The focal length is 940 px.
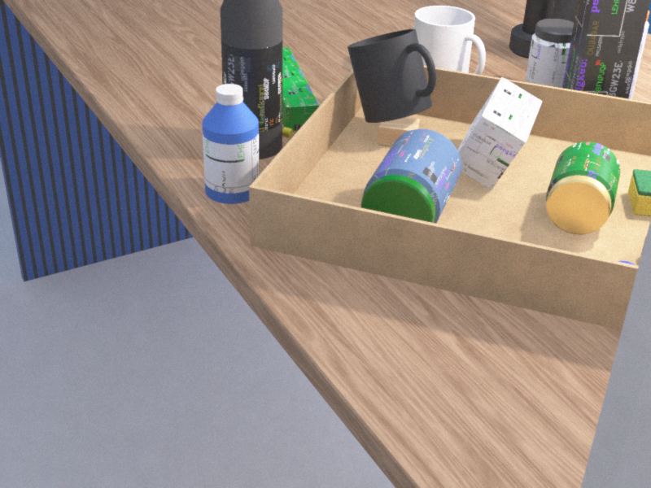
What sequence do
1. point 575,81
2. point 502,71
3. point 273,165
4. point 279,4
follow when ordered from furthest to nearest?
point 502,71 → point 575,81 → point 279,4 → point 273,165

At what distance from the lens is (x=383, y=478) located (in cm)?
188.3

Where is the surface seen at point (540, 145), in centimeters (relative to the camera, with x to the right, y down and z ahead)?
(28.9, -13.2, 125.5)

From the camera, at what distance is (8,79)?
6.959ft

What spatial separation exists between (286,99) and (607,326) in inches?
21.74

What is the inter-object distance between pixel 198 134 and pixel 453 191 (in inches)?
14.02

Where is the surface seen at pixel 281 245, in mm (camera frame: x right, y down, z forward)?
(-47, 1, 1021)

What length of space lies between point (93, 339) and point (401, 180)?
1411mm

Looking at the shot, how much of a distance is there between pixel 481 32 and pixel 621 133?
454 mm

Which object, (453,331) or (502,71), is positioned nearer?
(453,331)

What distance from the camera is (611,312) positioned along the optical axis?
36.34 inches

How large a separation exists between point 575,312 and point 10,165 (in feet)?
5.421

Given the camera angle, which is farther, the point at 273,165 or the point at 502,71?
the point at 502,71

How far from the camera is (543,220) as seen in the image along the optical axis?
3.594 ft

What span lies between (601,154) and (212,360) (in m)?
1.289

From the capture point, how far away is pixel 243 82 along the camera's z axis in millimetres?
1146

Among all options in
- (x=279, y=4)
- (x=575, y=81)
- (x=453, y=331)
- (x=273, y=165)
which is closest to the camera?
(x=453, y=331)

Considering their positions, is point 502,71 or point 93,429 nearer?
point 502,71

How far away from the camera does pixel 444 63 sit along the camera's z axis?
4.480 ft

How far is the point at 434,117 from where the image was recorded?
1.318 m

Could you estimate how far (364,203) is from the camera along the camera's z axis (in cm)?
102.0

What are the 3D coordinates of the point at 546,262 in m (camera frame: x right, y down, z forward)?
(0.217, 0.018, 0.919)

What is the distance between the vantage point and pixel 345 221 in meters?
0.976
